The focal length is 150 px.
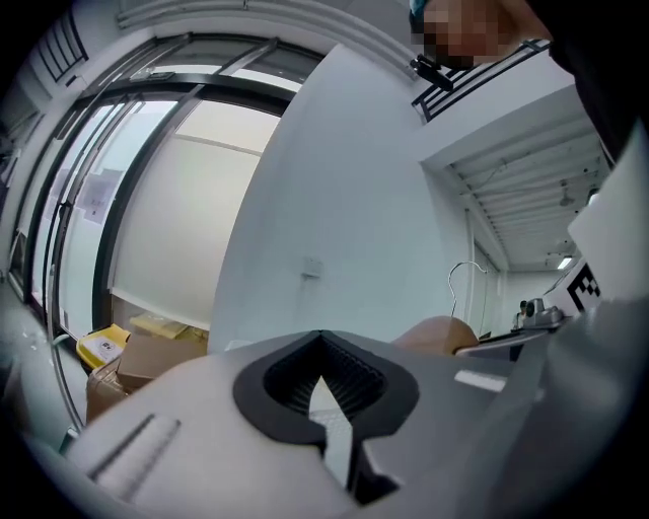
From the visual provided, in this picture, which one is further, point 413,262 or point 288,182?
point 413,262

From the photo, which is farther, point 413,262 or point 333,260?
point 413,262

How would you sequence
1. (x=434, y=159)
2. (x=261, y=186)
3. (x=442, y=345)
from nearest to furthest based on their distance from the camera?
(x=442, y=345)
(x=261, y=186)
(x=434, y=159)

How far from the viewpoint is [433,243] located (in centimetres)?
110.6

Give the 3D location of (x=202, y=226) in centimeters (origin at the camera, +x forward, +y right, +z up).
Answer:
(80.5, -75.3, 20.0)

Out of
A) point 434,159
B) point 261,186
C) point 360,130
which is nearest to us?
point 261,186

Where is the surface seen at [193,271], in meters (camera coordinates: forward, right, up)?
(0.766, -0.786, -0.078)

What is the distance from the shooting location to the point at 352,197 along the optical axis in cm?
80.6

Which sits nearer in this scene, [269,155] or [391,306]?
[269,155]

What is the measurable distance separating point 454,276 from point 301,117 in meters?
1.870

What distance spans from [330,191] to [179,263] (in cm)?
98.7

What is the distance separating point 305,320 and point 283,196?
1.889ft

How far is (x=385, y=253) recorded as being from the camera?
0.867 m

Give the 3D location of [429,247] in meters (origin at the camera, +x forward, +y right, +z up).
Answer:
(1.071, 0.848, 0.084)

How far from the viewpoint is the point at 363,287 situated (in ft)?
2.579

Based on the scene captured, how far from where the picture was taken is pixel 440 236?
1.176 meters

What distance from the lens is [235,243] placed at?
22.01 inches

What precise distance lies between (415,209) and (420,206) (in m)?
0.094

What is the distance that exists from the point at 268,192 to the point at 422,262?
1099 millimetres

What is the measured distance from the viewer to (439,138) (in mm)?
1008

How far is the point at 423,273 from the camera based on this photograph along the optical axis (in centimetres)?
101.1

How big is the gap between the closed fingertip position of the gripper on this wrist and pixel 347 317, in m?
0.682

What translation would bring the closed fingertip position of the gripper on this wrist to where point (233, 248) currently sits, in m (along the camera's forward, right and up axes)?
(0.444, -0.359, 0.091)

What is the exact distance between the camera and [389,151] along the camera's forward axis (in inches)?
39.33

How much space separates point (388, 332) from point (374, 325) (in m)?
0.139

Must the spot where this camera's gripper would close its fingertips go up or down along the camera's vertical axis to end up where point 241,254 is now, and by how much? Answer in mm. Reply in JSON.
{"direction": "up", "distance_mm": 67}

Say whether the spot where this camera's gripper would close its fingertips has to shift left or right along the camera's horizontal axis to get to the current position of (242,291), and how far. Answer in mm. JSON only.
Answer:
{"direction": "left", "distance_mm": 325}
